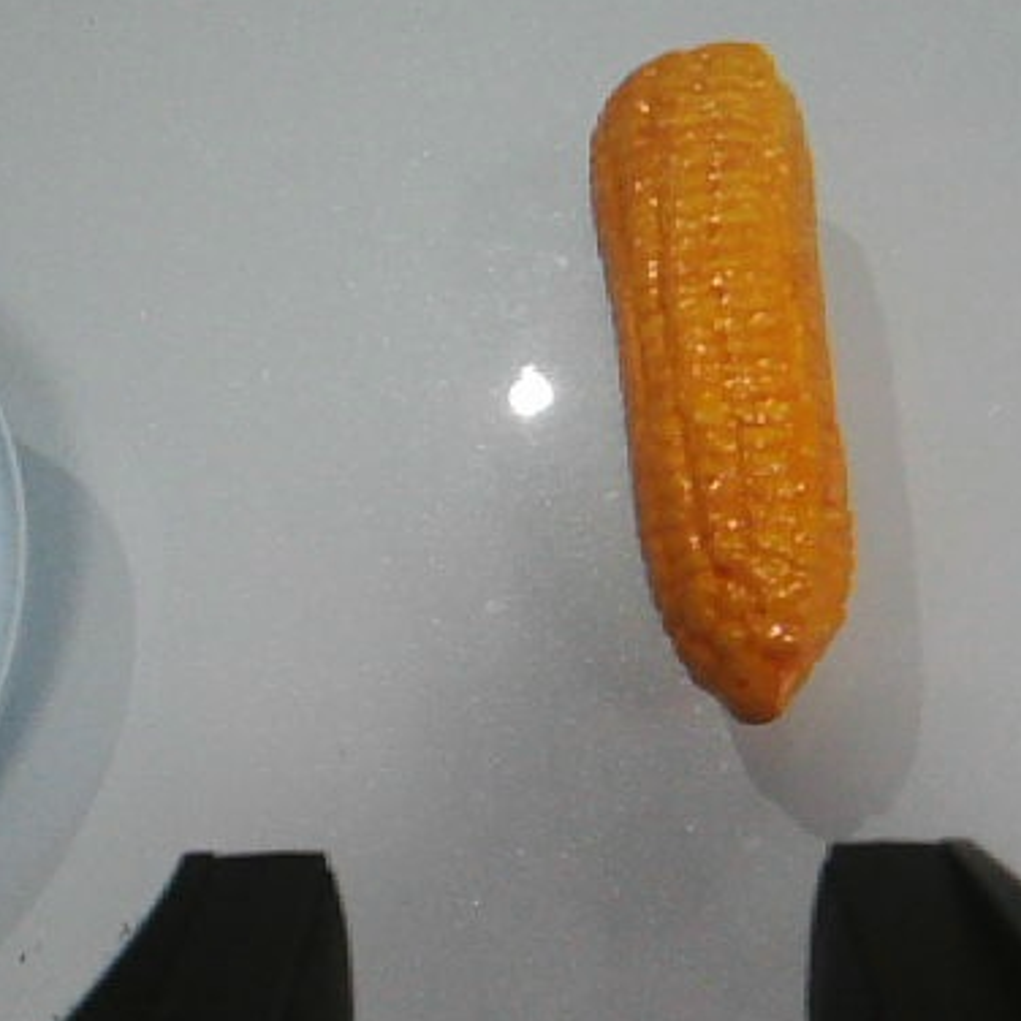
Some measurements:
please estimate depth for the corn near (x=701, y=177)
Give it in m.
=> 0.250 m.
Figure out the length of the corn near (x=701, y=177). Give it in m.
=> 0.131 m.
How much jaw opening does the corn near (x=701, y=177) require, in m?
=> 0.037 m.
